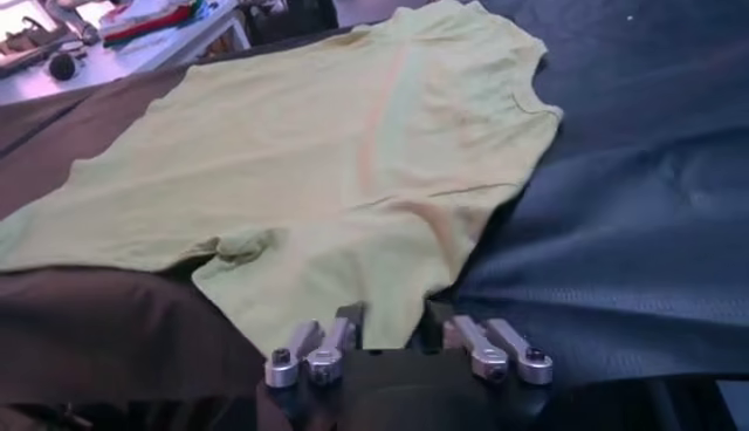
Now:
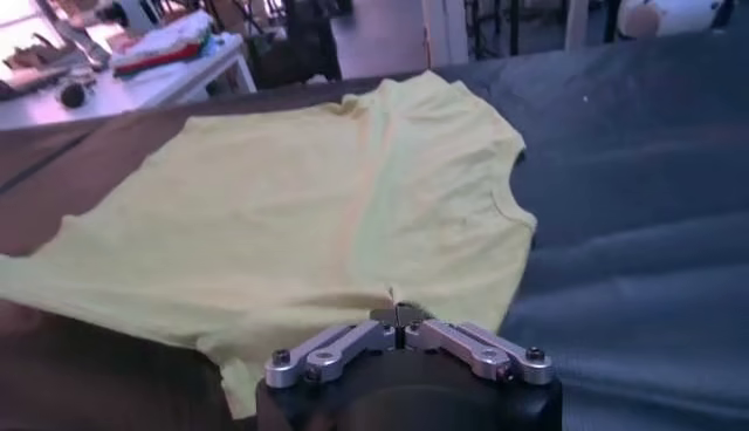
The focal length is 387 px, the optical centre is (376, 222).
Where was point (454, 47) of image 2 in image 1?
out of view
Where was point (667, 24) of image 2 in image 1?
out of view
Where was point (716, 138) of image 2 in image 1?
out of view
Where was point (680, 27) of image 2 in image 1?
out of view
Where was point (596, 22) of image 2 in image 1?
out of view
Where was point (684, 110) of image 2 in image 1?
out of view
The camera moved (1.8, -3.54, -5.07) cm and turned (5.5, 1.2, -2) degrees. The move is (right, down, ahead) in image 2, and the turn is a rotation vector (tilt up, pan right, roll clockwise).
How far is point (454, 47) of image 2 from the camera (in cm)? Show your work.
Match in image 1: out of view, so can't triangulate
Depth ≈ 123.3 cm
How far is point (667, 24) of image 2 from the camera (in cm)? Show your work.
Match in image 1: out of view, so can't triangulate
Depth ≈ 216.7 cm
